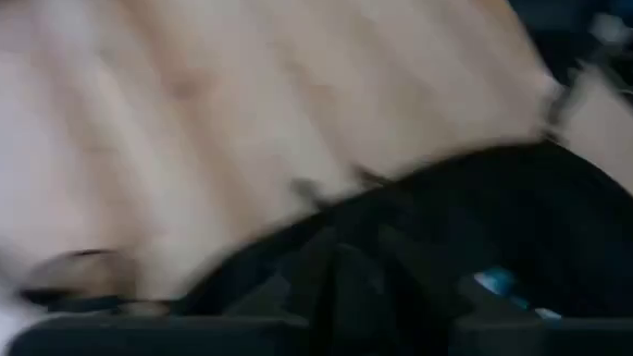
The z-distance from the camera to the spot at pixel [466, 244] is 291 millimetres.
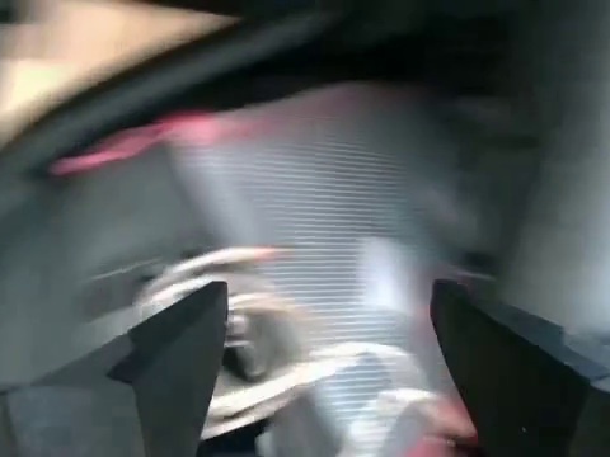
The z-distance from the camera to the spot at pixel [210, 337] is 88 millimetres.
